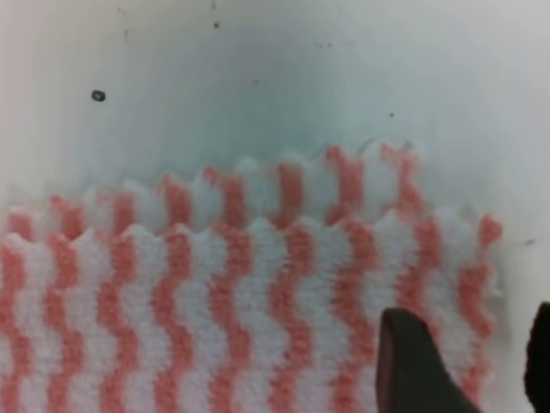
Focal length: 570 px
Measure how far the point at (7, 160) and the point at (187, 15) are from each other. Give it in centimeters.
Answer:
6.3
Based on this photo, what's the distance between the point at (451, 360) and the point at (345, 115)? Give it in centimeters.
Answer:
6.4
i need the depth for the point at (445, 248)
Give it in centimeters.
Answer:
13.8
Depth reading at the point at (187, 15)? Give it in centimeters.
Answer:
15.2
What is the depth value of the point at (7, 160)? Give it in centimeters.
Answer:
15.7
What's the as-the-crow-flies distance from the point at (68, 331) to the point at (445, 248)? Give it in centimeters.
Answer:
9.8
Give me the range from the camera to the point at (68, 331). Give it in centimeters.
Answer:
14.9
